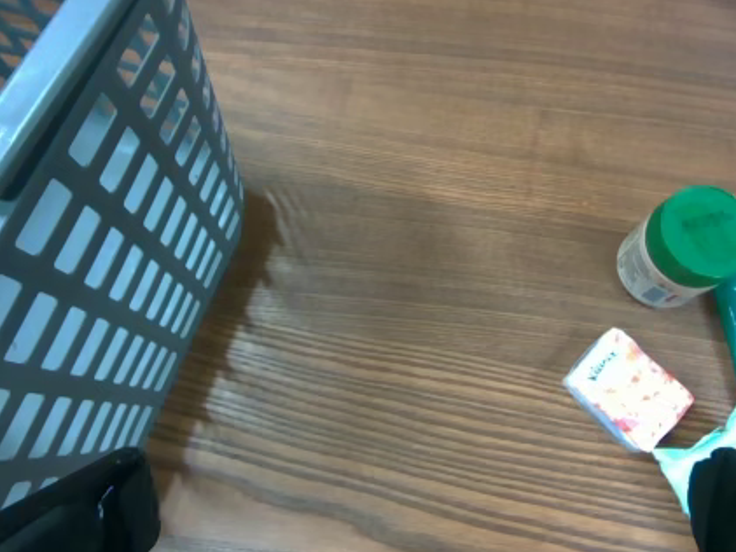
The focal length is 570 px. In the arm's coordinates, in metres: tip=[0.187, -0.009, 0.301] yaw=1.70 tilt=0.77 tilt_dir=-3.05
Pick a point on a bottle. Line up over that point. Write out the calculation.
Bottle: at (687, 247)
Spot straight below the gripper: (410, 465)
Gap right in the image ~ 0.176 m
Gap up in the image ~ 0.136 m
Image right, in the arm's axes = (cos(yaw), sin(yaw)) = (cos(1.70), sin(1.70)) = (-0.129, 0.992)
Image up, in the arm's axes = (-sin(yaw), cos(yaw)) = (-0.992, -0.129)
Move = gap right * image right + gap up * image up = 0.176 * (-0.129, 0.992) + 0.136 * (-0.992, -0.129) = (-0.158, 0.157) m
Goal = tip + move = (0.187, -0.009) + (-0.158, 0.157) = (0.029, 0.148) m
Distance to move = sqrt((-0.158)**2 + 0.157**2) = 0.223 m
Lined up before the move (within 0.02 m)? 0.223 >= 0.02, so no
